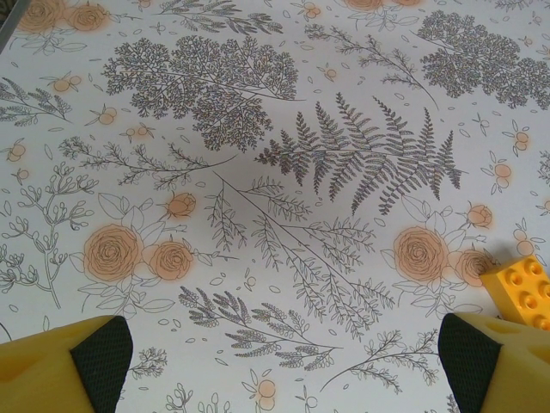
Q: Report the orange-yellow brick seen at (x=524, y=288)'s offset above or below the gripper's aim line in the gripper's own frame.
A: It's 7.1 cm down in the gripper's frame.
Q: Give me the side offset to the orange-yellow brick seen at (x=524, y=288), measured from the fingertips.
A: About 15.9 cm right, I think.
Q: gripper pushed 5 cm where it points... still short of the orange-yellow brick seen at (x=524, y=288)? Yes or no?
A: yes
